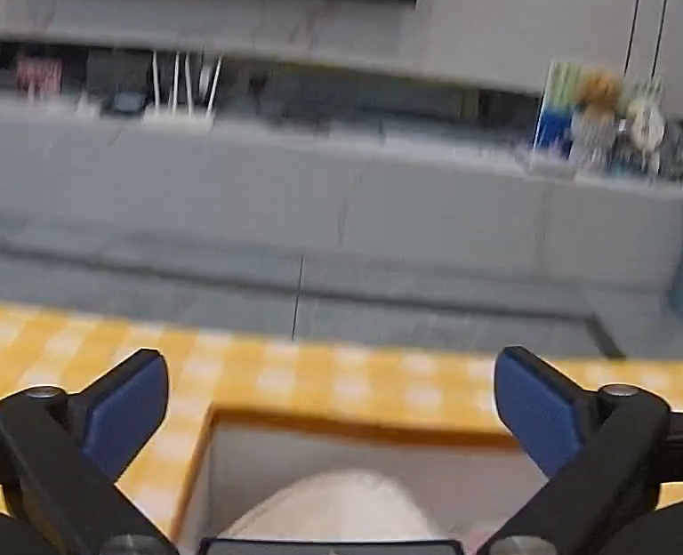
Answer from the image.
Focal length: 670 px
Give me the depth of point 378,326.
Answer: Judging by eye, point 378,326 is 1.46 m from the camera.
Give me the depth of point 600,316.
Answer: Judging by eye, point 600,316 is 1.62 m from the camera.
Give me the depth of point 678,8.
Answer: Judging by eye, point 678,8 is 1.68 m from the camera.
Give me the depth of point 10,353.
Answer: Judging by eye, point 10,353 is 0.51 m from the camera.
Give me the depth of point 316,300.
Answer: Judging by eye, point 316,300 is 1.54 m from the camera.
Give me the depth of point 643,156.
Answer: Judging by eye, point 643,156 is 1.76 m from the camera.
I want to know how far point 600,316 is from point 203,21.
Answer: The direct distance between point 600,316 and point 203,21 works out to 1.32 m.
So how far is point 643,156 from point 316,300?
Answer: The distance separating point 643,156 and point 316,300 is roughly 1.03 m.
